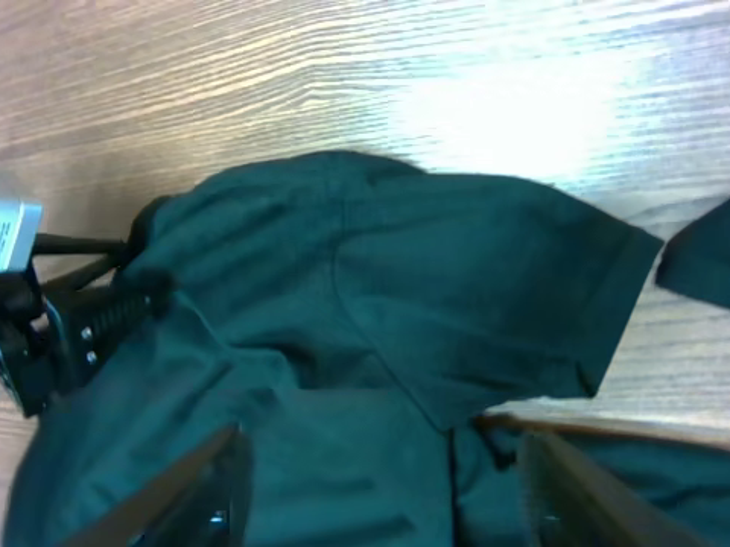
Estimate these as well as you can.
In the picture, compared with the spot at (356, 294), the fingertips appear lower.
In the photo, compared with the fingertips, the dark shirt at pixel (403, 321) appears higher.
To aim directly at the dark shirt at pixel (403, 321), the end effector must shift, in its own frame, down.
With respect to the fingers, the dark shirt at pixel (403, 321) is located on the right.
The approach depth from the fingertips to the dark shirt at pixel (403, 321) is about 19 cm.
